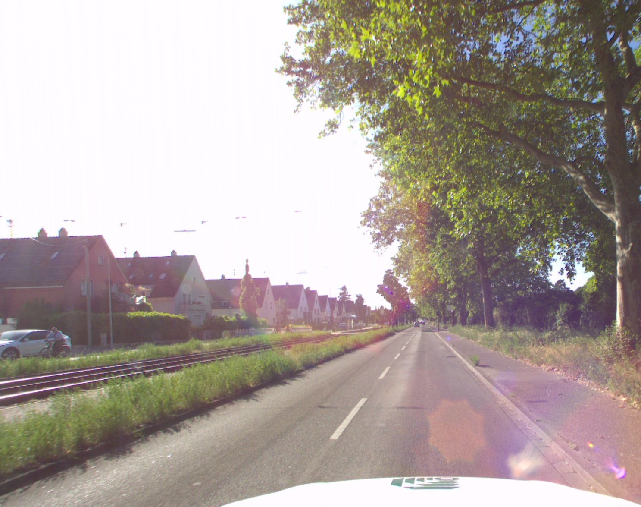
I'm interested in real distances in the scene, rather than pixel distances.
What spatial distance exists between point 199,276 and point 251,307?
302 inches

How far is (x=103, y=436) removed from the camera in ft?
19.7

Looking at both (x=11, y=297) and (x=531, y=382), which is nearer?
(x=531, y=382)

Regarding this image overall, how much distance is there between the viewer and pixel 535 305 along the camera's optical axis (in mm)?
33534

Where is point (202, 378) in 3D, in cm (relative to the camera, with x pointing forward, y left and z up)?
(986, 249, -276)

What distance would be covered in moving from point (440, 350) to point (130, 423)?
1784 cm

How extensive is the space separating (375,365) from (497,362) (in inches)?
176

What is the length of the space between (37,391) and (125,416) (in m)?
8.58

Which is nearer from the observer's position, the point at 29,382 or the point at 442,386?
the point at 442,386

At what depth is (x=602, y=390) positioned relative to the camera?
6697 millimetres

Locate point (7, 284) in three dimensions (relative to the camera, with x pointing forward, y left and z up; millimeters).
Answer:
(42939, 25563, -3137)

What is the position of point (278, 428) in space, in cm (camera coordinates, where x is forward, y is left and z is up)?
(633, 59, -260)

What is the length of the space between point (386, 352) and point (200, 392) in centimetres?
1442

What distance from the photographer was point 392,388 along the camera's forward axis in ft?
31.3

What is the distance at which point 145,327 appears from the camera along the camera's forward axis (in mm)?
40463

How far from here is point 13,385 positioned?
568 inches

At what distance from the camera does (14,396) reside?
41.0 feet

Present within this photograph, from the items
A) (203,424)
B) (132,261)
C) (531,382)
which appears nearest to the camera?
(203,424)

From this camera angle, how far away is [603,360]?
768 centimetres

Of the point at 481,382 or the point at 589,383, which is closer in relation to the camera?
the point at 589,383

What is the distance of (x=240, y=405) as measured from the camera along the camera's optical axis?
8646 millimetres

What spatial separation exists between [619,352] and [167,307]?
180 ft

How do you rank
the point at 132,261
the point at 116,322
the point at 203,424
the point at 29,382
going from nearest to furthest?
the point at 203,424 < the point at 29,382 < the point at 116,322 < the point at 132,261
